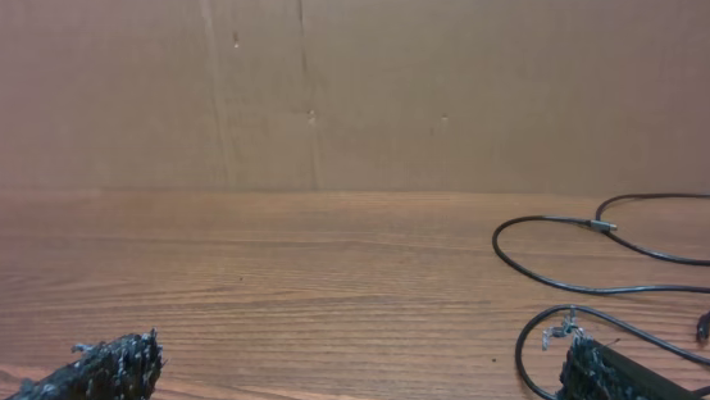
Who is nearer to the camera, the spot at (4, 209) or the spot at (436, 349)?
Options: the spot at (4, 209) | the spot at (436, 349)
the spot at (436, 349)
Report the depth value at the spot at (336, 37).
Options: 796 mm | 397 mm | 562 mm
562 mm
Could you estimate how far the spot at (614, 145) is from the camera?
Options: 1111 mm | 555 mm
555 mm
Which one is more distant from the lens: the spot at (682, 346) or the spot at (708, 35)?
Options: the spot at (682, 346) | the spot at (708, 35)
the spot at (708, 35)
